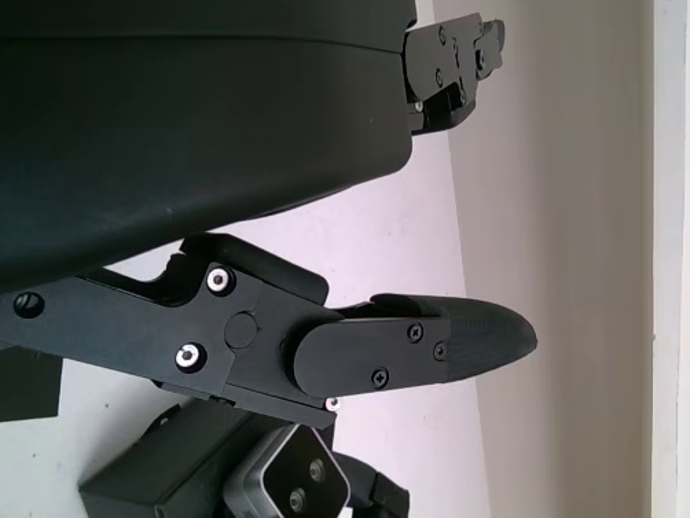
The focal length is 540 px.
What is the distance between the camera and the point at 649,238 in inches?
18.78

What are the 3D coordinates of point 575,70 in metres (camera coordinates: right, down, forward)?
(0.198, -0.162, 0.459)

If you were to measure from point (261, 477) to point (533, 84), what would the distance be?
0.422 meters

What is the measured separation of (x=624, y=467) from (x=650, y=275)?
21.8cm

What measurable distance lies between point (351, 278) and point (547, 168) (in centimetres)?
26.0

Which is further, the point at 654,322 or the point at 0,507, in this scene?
the point at 654,322

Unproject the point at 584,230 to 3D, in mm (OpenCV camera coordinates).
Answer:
(224, -27, 495)

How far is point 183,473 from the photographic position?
169 mm

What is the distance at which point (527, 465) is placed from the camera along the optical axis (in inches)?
23.20

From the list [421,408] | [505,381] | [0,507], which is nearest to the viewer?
[0,507]

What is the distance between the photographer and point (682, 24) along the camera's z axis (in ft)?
1.343

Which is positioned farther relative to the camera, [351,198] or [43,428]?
[351,198]

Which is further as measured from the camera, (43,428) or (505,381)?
(505,381)

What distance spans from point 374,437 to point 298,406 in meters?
0.287

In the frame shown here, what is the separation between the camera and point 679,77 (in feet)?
1.382

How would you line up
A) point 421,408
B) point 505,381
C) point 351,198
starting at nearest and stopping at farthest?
point 351,198 → point 421,408 → point 505,381

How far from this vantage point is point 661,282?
0.467 meters

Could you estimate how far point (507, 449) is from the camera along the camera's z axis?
590 millimetres

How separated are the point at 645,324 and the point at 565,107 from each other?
219 mm

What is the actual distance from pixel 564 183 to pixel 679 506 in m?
0.377

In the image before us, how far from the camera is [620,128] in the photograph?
0.460m

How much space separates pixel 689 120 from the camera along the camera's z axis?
44.7cm

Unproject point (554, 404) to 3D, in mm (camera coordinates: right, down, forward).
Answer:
(222, 154, 557)
